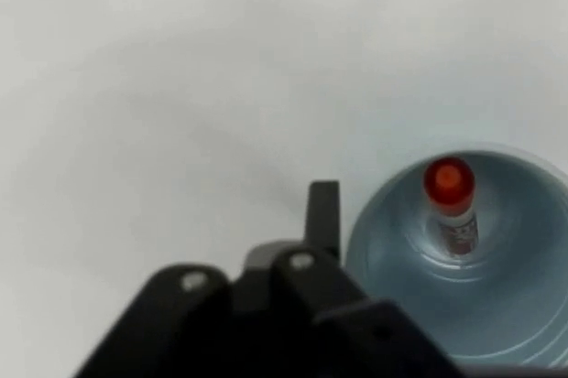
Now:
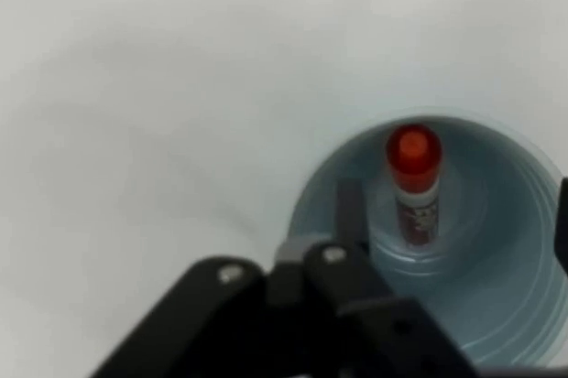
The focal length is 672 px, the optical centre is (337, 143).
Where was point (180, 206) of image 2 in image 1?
[237, 242]
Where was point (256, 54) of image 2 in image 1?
[291, 98]
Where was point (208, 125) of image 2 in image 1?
[255, 167]
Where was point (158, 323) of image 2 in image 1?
on the gripper
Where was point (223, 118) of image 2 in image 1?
[268, 159]
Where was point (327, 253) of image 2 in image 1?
on the gripper
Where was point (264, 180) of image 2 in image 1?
hidden
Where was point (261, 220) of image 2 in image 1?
hidden
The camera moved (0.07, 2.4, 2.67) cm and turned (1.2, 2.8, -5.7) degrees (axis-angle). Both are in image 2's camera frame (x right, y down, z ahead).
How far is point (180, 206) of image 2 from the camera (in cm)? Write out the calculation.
Same point in image 1: (237, 242)
Lens distortion: small
With the camera's turn undone = (237, 242) rotated by (-1.2, -2.8, 5.7) degrees = (193, 245)
Disparity in y = 245 − 206 = 39 px
Pixels from centre = 245 − 143 = 102 px
Depth = (focal length × move down − pixels from centre × move ahead) ÷ disparity = (672 × 2.4 − 102 × 2.67) ÷ 39 = (1612.8 − 272.34) ÷ 39 = 1340.46 ÷ 39 = 34.4 cm
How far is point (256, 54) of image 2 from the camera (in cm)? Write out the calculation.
Same point in image 1: (291, 98)
Lens distortion: small
With the camera's turn undone = (291, 98) rotated by (-1.2, -2.8, 5.7) degrees = (262, 106)
Disparity in y = 106 − 54 = 52 px
Pixels from centre = 106 − 143 = -37 px
Depth = (focal length × move down − pixels from centre × move ahead) ÷ disparity = (672 × 2.4 − (-37) × 2.67) ÷ 52 = (1612.8 − (-98.79)) ÷ 52 = 1711.59 ÷ 52 = 32.9 cm
